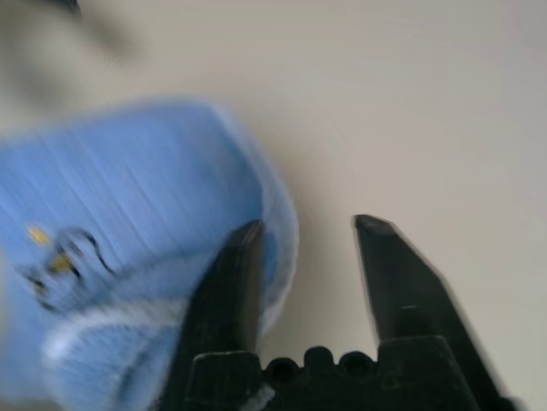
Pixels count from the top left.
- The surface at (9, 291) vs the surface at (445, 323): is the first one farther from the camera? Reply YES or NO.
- YES
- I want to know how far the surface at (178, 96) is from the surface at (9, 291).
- Roughly 14.8 centimetres
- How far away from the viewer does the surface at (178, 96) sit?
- Roughly 23.7 centimetres
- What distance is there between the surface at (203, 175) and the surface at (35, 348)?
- Roughly 10.5 centimetres
